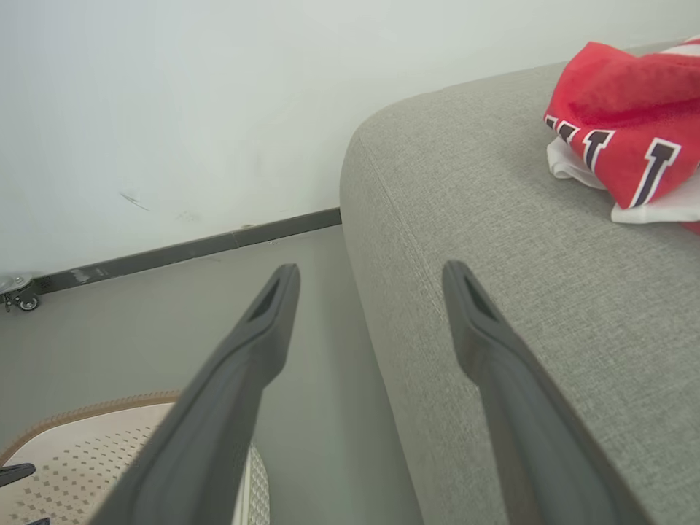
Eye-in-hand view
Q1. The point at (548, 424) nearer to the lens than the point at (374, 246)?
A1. yep

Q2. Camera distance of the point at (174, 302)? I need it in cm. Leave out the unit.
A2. 76.4

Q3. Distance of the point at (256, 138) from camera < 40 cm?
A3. nope

